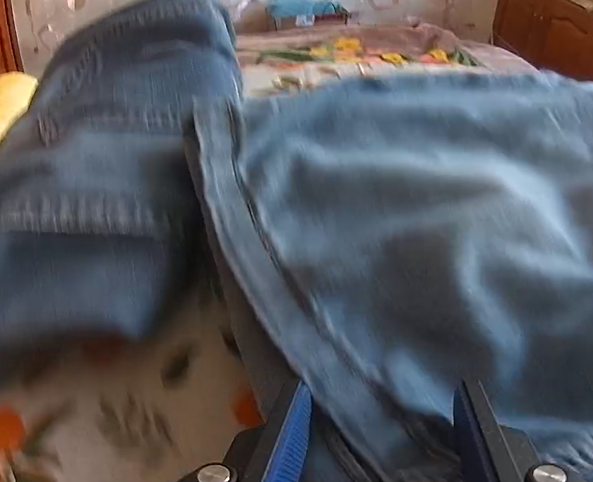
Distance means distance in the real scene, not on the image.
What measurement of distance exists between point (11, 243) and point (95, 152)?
0.177ft

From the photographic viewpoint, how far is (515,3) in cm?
170.5

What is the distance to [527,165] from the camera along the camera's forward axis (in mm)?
197

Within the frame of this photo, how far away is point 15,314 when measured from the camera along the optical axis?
134mm

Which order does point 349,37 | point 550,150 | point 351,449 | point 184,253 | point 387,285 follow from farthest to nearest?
point 349,37 → point 550,150 → point 184,253 → point 387,285 → point 351,449

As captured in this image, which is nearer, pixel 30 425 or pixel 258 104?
pixel 30 425

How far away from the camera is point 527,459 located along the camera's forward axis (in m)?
0.07

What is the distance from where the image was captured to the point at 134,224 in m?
0.15

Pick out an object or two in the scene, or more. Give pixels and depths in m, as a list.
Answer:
- jeans [464,238]: 0.148 m
- bed [61,471]: 0.127 m

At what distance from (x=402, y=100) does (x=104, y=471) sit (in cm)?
21.0

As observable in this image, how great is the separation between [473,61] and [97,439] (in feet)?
4.37

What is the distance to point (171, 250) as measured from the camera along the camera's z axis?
6.33 inches

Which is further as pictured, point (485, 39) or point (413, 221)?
point (485, 39)

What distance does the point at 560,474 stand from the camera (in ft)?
0.20

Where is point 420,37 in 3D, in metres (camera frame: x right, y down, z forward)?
(0.363, -0.659, 1.249)

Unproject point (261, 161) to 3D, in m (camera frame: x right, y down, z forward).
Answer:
(-0.014, -0.031, 0.171)

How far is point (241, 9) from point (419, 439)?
6.538ft

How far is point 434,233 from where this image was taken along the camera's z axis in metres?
0.15
